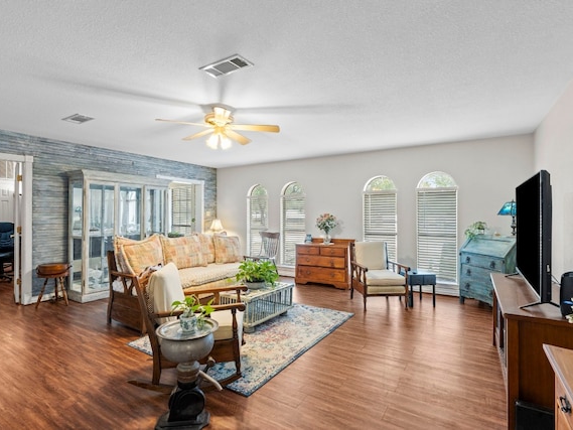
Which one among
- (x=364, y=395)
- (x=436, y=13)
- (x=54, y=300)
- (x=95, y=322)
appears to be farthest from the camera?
(x=54, y=300)

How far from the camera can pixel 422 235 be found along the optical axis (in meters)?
5.69

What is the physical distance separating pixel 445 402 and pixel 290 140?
3927 mm

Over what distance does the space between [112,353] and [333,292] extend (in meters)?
3.60

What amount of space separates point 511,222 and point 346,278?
107 inches

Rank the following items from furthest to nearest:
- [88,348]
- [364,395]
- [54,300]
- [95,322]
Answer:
1. [54,300]
2. [95,322]
3. [88,348]
4. [364,395]

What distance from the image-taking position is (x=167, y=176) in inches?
268

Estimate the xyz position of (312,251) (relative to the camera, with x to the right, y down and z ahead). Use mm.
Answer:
(503, 708, 6161)

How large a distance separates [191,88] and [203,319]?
2.12 meters

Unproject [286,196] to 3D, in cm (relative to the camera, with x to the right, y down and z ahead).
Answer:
(-1, -41, 710)

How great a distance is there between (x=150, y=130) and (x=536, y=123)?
5.25 m

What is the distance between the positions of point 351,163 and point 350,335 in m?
3.63

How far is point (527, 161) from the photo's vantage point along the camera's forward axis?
4841 millimetres

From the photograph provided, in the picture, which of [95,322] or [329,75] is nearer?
[329,75]

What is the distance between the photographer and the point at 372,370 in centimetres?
279

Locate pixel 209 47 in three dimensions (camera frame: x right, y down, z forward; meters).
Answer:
(-0.56, -1.22, 2.27)

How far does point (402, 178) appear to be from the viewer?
228 inches

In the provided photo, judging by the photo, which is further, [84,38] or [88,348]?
[88,348]

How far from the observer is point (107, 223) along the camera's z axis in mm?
5253

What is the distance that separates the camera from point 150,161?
6.40 m

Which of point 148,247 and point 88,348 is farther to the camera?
point 148,247

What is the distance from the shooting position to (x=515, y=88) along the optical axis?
3.08 m

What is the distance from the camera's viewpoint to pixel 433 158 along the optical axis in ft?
18.1
